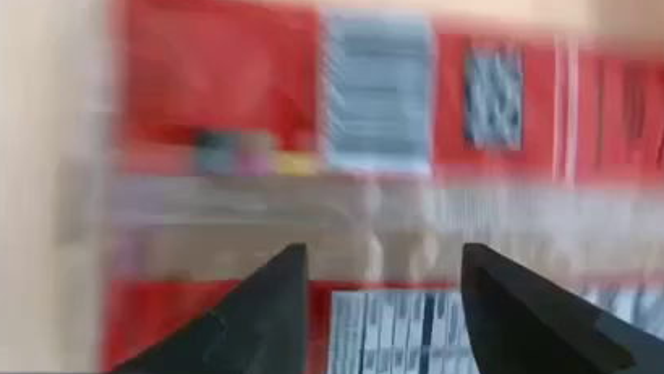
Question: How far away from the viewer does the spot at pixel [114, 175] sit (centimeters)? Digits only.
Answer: 11.4

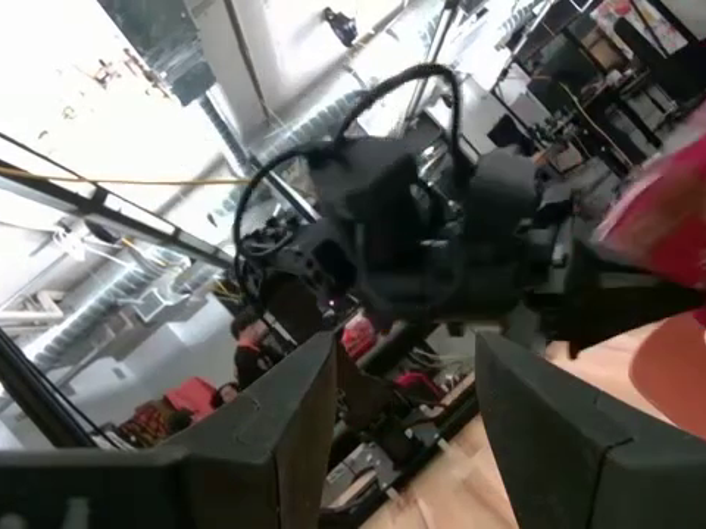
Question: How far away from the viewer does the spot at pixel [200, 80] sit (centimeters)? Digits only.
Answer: 310.1

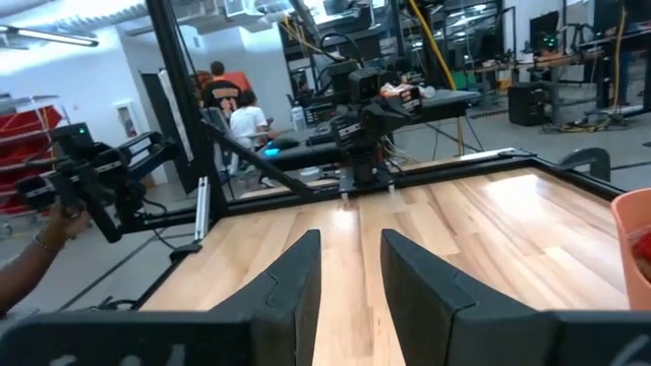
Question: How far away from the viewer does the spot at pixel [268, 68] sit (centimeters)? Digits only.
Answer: 457.6

